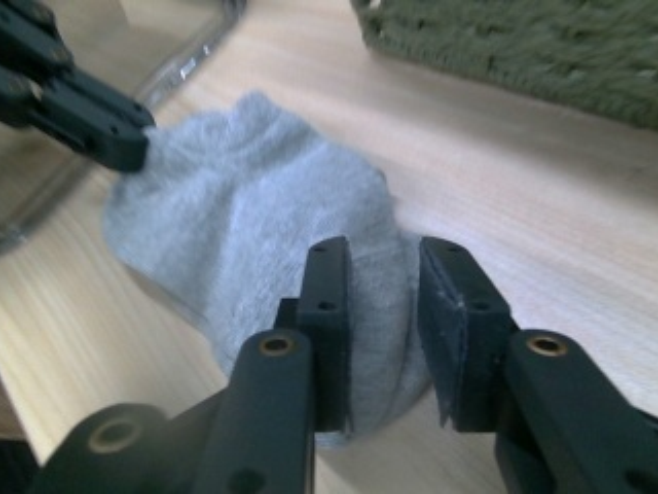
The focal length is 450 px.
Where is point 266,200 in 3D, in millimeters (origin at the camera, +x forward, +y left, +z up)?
(150, 21, 15)

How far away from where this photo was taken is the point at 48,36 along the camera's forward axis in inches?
7.42

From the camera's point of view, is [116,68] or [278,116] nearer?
[278,116]

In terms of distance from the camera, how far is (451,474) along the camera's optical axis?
108 mm

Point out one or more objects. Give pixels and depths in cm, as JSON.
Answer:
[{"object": "grey sock", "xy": [249, 206], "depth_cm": 15.3}]

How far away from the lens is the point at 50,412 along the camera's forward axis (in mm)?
164

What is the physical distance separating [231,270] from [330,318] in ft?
0.265

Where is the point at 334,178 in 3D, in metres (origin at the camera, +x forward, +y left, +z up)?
(0.141, -0.002, 0.022)

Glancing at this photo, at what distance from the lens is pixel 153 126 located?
0.185 meters

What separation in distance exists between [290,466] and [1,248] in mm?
233

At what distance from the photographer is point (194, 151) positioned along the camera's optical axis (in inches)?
6.83

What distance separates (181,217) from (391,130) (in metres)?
0.084

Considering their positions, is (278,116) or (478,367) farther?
(278,116)

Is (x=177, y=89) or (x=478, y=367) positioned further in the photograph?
(x=177, y=89)

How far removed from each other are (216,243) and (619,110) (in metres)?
0.137

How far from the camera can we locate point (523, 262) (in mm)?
125

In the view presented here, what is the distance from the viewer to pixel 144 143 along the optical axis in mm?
177

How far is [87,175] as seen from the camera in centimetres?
22.6
